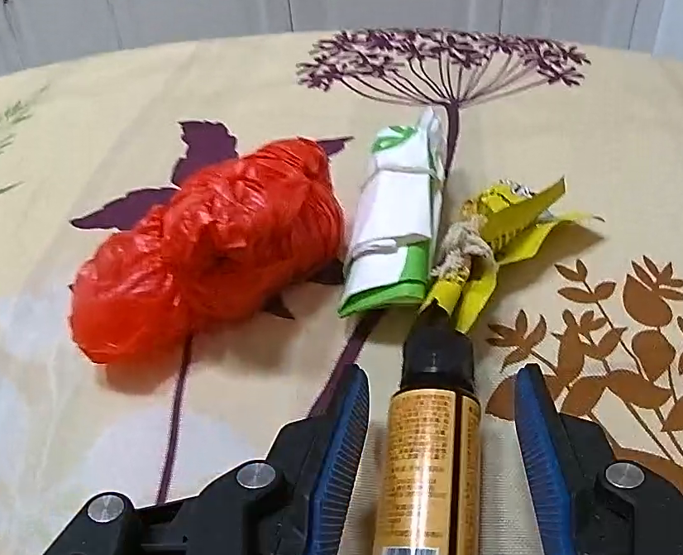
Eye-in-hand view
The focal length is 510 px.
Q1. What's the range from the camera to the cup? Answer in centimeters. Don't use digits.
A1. not in view

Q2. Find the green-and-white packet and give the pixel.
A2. (400, 224)

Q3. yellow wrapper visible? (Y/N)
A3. Y

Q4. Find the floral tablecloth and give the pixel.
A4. (648, 150)

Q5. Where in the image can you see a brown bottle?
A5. (429, 464)

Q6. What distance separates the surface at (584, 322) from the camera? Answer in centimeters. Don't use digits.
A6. fifteen centimetres

